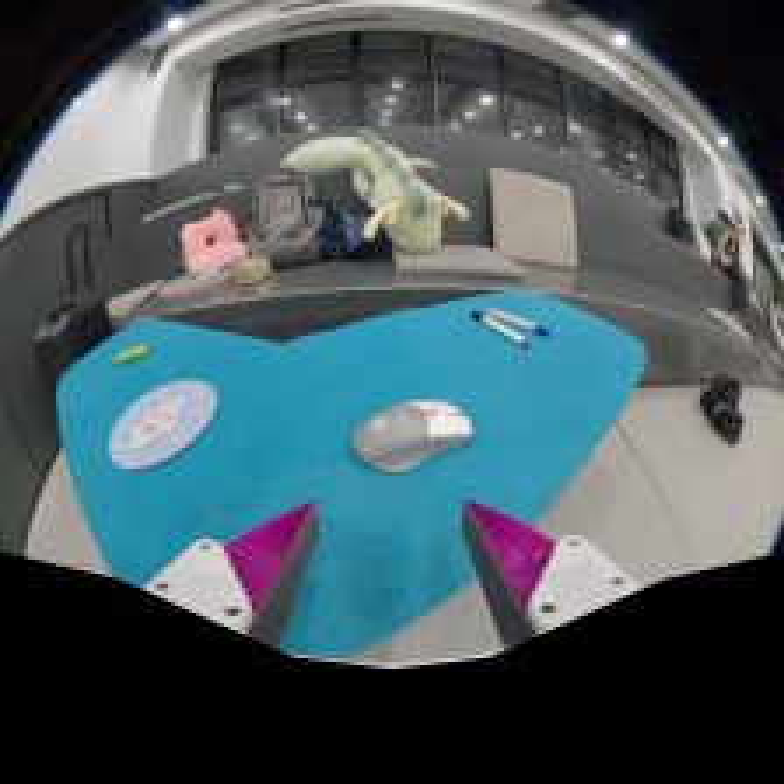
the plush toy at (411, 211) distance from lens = 36.6 in.
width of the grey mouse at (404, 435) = 2.4 in.
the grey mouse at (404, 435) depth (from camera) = 11.5 in.
